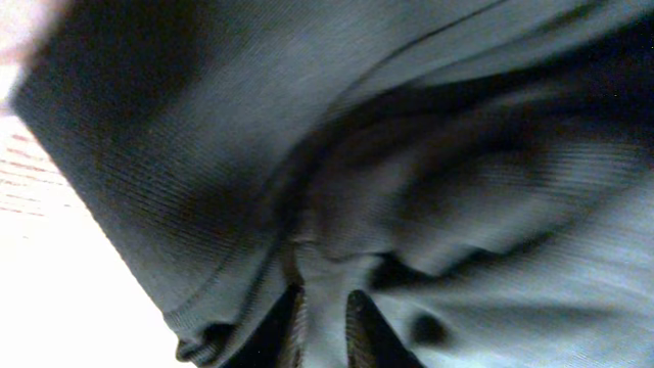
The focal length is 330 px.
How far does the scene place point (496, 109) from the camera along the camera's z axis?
3.66 inches

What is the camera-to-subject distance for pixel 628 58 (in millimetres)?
86

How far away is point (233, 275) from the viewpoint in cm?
10.4

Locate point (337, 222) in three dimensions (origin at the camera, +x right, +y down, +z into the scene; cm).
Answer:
(0.3, 1.1, 10.2)

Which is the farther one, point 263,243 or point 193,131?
point 263,243

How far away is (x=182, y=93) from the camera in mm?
79

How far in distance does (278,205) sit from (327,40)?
5.0 cm

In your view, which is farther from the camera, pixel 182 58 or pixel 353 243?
pixel 353 243

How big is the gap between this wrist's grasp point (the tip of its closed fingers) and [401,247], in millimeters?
27

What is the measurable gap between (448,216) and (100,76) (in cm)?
9.4

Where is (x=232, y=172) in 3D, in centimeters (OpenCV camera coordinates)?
(-2.7, -0.4, 9.4)

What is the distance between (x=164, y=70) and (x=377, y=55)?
0.052 m

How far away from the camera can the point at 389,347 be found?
0.204 ft

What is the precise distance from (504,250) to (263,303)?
0.077 metres

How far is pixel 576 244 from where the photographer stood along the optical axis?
0.094 m

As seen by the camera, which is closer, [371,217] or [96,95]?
[96,95]

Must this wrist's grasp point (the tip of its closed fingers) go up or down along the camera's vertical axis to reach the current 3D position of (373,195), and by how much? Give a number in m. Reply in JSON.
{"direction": "up", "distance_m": 0.030}

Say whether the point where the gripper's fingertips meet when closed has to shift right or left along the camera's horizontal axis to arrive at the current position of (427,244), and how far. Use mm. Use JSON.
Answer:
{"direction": "right", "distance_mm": 30}

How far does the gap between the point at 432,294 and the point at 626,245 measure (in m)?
0.055

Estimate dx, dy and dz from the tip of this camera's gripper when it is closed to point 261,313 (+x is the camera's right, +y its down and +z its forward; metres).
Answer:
(-0.021, 0.009, 0.016)

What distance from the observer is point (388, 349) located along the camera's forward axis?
0.203 feet

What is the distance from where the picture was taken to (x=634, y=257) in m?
0.094

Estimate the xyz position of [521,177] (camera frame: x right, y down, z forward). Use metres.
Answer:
(0.052, -0.002, 0.088)

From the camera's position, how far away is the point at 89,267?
109 millimetres

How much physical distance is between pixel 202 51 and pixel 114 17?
19 millimetres
